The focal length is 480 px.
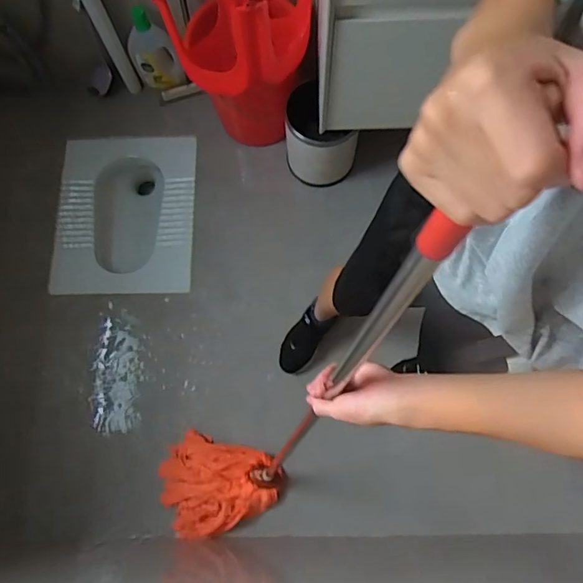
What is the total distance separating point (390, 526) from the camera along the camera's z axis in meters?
1.332

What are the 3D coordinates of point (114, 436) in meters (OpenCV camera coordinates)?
(-0.534, 0.438, 1.443)

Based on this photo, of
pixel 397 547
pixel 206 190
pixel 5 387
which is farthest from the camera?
pixel 206 190

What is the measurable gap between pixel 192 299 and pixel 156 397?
0.317 metres

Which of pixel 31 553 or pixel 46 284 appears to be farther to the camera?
pixel 46 284

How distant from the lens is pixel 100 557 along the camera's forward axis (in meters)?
1.344

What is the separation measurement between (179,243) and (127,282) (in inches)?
8.15

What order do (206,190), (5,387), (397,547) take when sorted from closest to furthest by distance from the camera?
(397,547) → (5,387) → (206,190)

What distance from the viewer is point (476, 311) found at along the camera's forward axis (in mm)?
531

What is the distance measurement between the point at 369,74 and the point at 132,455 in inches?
48.25

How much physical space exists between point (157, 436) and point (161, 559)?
0.326 meters

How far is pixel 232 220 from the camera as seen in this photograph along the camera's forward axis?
160.5cm

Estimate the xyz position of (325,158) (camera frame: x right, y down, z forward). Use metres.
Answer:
(0.107, -0.420, 1.514)

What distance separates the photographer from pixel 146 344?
1.484 m

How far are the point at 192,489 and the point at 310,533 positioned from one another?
34.7 cm

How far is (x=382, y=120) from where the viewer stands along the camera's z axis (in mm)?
1238

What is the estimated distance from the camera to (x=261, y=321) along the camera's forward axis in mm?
1505

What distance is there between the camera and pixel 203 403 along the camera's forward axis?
1.426 m

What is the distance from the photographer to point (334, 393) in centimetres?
58.8

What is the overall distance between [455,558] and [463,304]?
3.072 feet

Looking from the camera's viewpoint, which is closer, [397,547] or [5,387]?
[397,547]

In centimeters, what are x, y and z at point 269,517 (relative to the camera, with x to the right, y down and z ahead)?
(-6.1, 62.5, 132.5)

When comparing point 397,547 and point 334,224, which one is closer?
point 397,547
